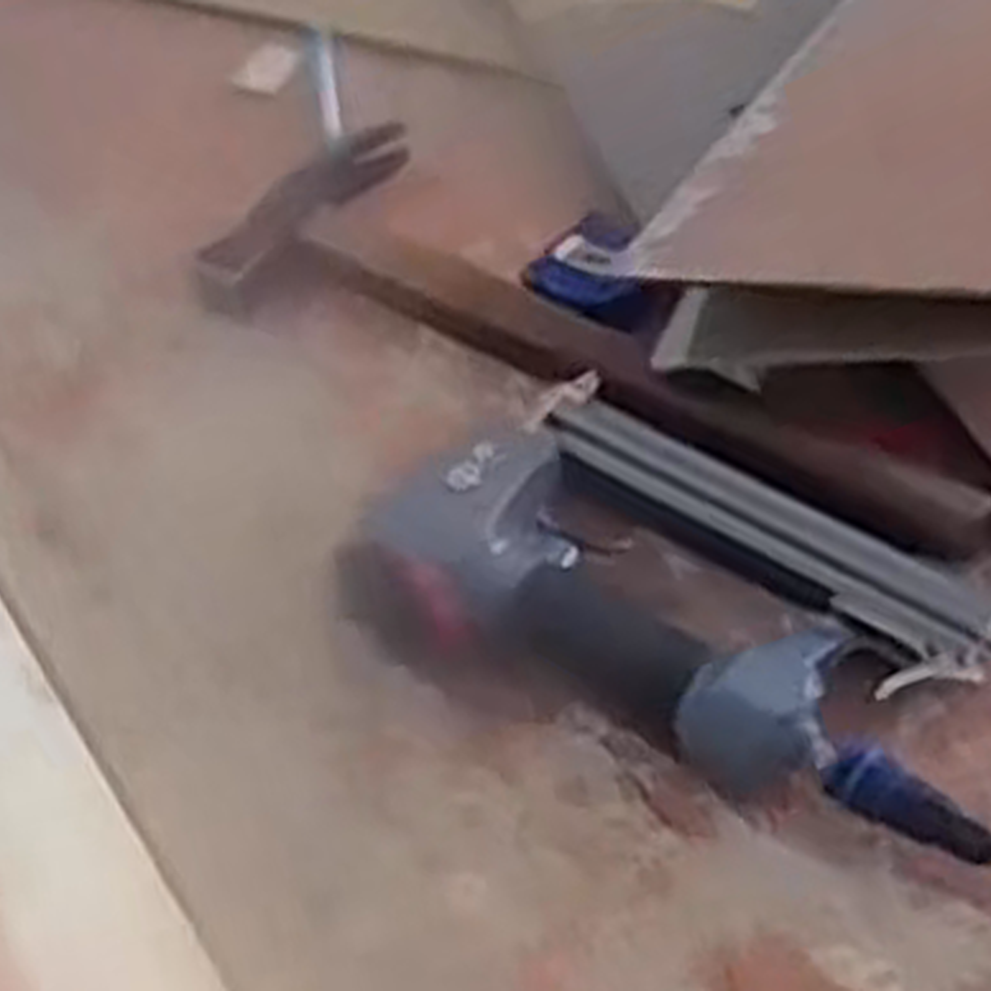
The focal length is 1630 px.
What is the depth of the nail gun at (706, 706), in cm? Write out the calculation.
Edge pixels: (340, 559), (990, 841)
Actual size ≈ 29.5 cm
Size in pixels = √((990 − 340)² + (841 − 559)²) = 709 px
Distance = focal length × actual size / size in pixels = 1630 × 29.5 / 709 = 67.8 cm
